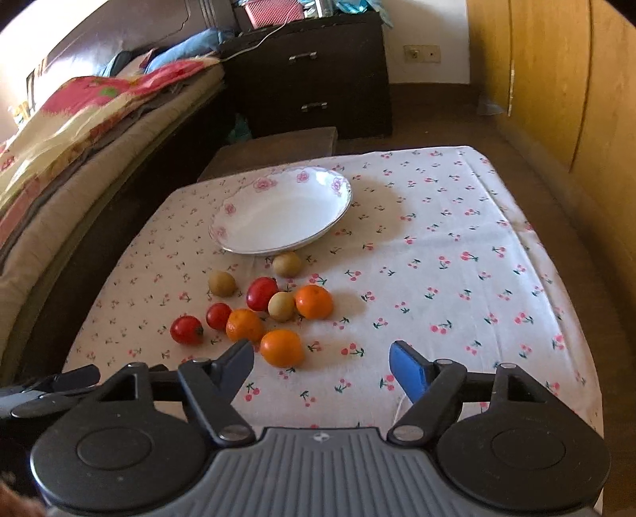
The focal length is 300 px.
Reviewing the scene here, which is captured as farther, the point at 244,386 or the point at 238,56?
the point at 238,56

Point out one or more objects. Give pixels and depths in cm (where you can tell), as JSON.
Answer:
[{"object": "bench", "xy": [457, 223], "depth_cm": 32.1}, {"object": "dark dresser", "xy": [318, 72], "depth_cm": 85.4}, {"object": "white bowl", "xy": [247, 243]}, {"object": "bed", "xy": [80, 131]}]

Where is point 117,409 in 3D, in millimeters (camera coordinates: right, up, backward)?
(-50, -33, -55)

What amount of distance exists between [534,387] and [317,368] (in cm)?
19.3

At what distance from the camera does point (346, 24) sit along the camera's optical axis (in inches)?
27.87

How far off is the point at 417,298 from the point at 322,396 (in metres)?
0.125

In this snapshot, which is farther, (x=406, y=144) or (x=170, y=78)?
(x=406, y=144)

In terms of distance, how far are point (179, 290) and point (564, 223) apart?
0.931 metres

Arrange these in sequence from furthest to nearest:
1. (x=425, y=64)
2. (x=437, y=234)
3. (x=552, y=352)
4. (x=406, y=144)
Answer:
(x=425, y=64)
(x=406, y=144)
(x=437, y=234)
(x=552, y=352)

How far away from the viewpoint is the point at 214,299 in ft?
1.048

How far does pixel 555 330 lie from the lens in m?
0.205

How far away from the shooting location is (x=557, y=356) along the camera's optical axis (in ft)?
0.624

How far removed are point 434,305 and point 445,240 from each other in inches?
3.43

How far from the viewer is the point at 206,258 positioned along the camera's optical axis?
0.368 m

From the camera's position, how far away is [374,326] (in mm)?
260

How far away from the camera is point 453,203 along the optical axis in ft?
1.139

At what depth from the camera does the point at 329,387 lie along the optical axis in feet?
0.757

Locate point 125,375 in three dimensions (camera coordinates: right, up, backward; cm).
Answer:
(-6.0, -3.0, -7.2)
